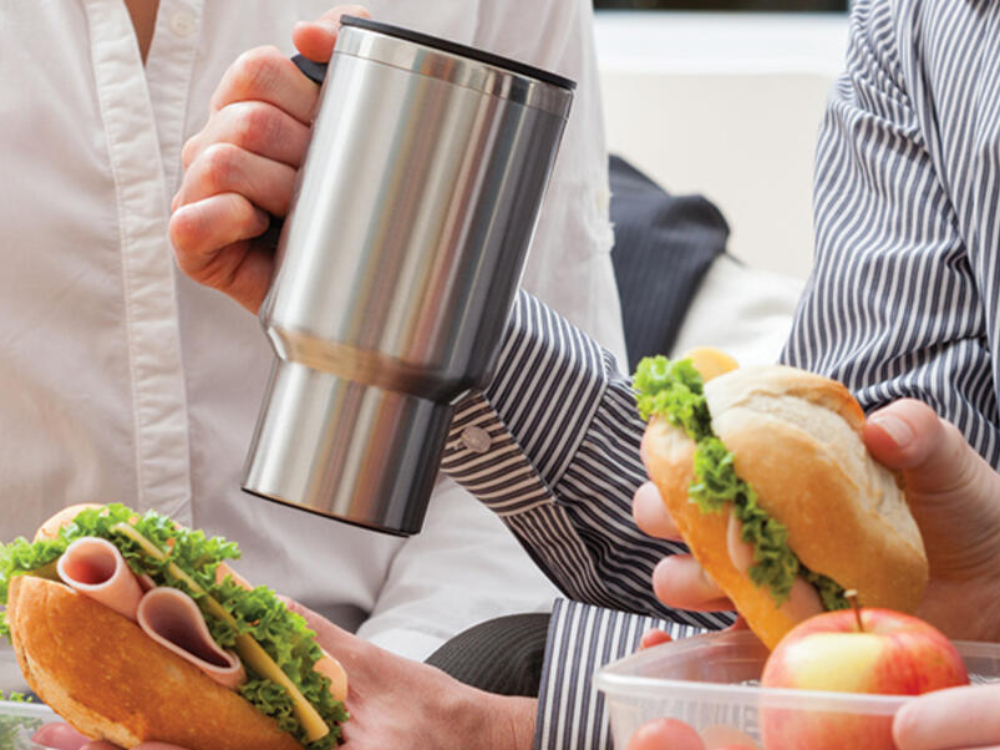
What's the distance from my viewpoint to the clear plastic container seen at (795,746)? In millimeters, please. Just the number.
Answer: 781
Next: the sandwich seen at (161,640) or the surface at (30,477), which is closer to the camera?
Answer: sandwich seen at (161,640)
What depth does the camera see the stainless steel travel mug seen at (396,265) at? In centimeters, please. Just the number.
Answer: 89.9
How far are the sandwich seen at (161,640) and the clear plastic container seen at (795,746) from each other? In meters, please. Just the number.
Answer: 0.248
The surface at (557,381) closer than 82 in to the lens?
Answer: Yes
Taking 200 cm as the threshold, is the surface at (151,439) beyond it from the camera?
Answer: No
